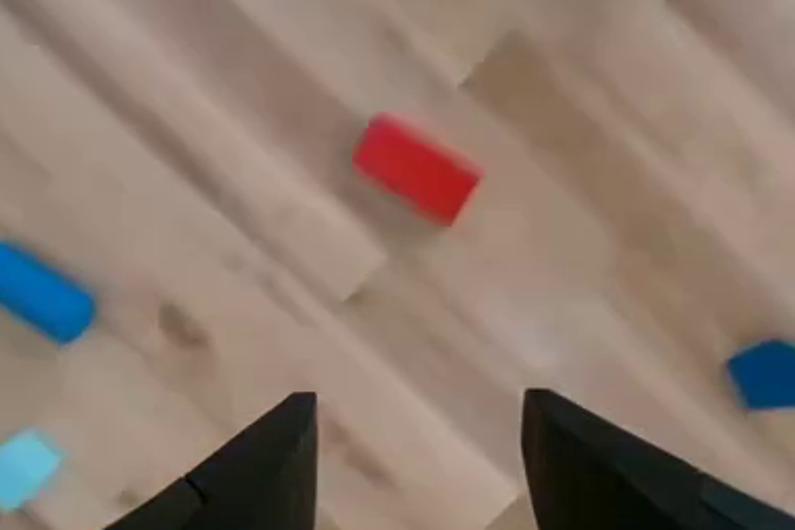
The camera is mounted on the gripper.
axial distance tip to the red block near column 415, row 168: 0.243 m
